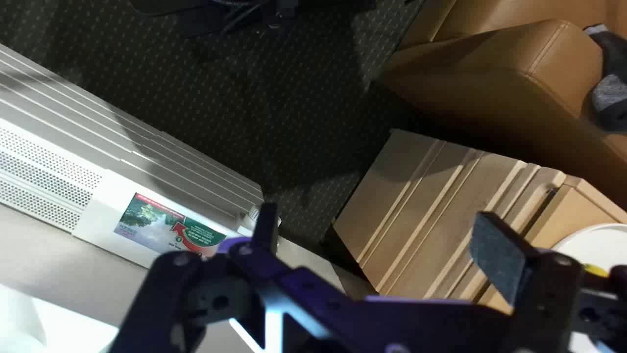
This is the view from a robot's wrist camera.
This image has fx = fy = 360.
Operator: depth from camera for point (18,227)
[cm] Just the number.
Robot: 50.4
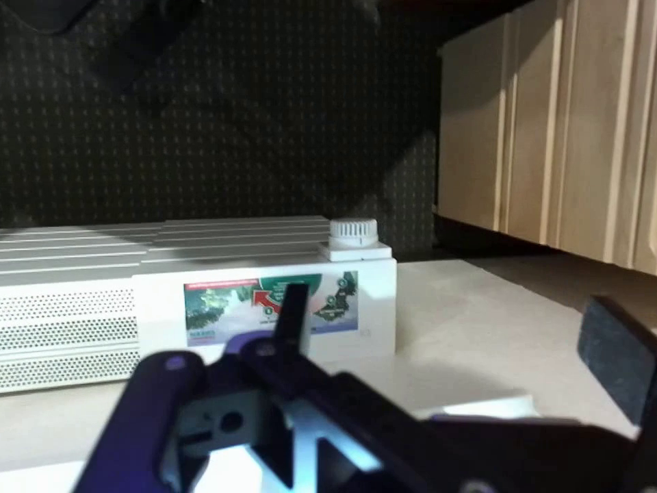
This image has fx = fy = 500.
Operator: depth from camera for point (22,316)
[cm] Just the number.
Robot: 53.9
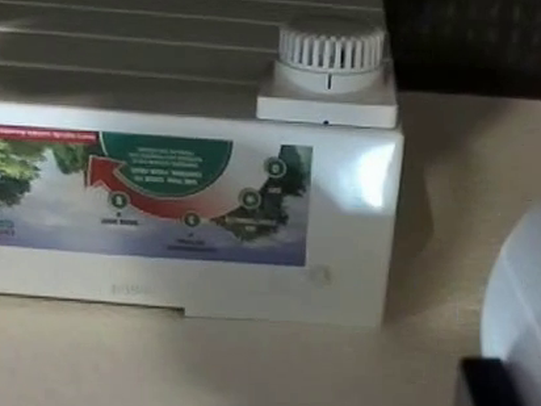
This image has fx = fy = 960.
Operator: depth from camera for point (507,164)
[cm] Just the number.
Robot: 85.9
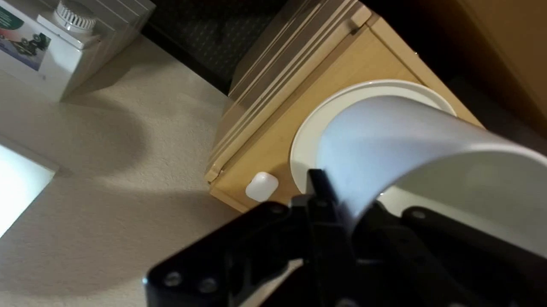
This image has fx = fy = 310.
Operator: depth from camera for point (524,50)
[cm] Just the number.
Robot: 46.7
